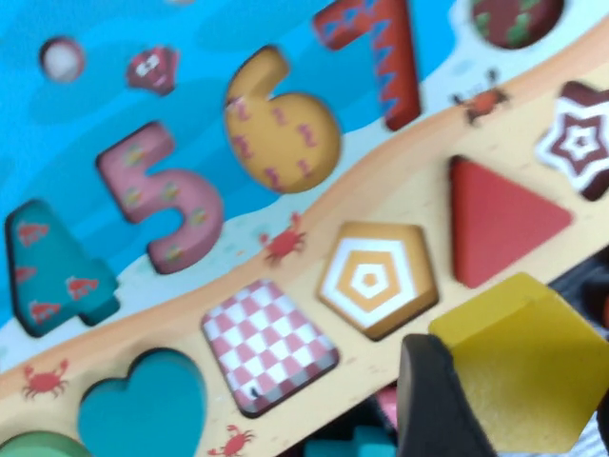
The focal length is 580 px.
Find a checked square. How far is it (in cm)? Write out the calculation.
Location: (268, 346)
Endpoints: (233, 296), (296, 392)
Size in the image = √((296 - 233)² + (392 - 296)²) = 115 px
Physical size ≈ 3.6 cm
Distance from the camera = focal length × physical size / size in the image = 580 × 3.6 / 115 = 18.2 cm
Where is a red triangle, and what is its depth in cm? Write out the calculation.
Location: (500, 222)
Endpoints: (465, 284), (515, 182)
Size in the image = √((515 - 465)² + (284 - 182)²) = 114 px
Physical size ≈ 3.4 cm
Distance from the camera = focal length × physical size / size in the image = 580 × 3.4 / 114 = 17.3 cm
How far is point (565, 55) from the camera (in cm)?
17.7
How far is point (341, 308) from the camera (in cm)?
17.9
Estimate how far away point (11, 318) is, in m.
0.17
